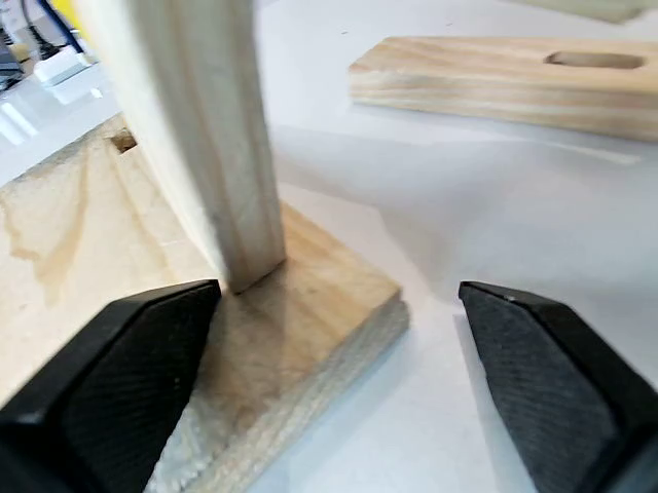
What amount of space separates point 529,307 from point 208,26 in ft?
0.261

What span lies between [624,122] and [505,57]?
62mm

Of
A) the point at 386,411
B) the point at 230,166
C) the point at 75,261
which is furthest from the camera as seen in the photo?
the point at 75,261

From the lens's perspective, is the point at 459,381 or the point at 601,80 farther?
the point at 601,80

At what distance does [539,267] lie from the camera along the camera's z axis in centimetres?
10.7

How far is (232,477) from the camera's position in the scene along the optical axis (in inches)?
2.88

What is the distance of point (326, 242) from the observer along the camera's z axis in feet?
0.347

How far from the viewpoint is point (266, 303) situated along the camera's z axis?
9.5cm

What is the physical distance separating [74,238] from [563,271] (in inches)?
7.18

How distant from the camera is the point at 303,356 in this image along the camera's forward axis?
8.2 centimetres

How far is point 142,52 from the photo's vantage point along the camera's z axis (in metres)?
0.048

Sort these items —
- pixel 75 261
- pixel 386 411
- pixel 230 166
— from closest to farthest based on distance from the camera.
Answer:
pixel 230 166 < pixel 386 411 < pixel 75 261

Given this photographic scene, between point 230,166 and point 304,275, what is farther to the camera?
point 304,275

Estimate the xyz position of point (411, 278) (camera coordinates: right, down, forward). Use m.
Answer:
(0.028, 0.004, 0.116)

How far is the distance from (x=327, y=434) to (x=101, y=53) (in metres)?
0.107

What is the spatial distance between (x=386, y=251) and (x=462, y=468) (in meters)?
0.076

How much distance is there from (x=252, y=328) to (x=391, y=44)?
19.4 cm

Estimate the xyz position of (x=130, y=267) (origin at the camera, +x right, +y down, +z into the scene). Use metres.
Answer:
(-0.071, -0.001, 0.108)

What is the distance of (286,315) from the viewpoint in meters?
0.091

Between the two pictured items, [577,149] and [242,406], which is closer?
[242,406]

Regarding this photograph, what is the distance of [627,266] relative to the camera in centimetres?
10.2

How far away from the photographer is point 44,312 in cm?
10.3

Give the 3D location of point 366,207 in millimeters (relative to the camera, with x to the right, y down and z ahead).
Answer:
(14, -28, 144)
